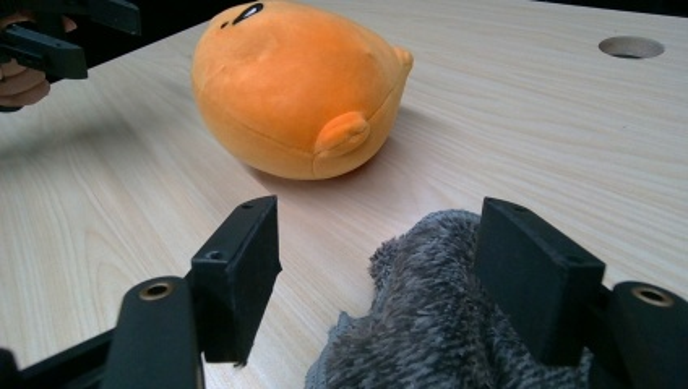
The point at [570, 64] and the plush @ [296, 89] sit about 27 centimeters from each other.
Measured point to point, the towel @ [438, 333] and the point at [477, 162] are 17 centimeters apart.
The Euclidean distance from the point at [313, 265] to the point at [664, 252] measures 18 centimeters.
The depth of the plush @ [296, 89] is 19 centimeters.
From the look of it, the towel @ [438, 333] is 10 centimeters from the camera.
The 3D distance between the point at [513, 88] and the point at [477, 266] comes to 26 centimeters.
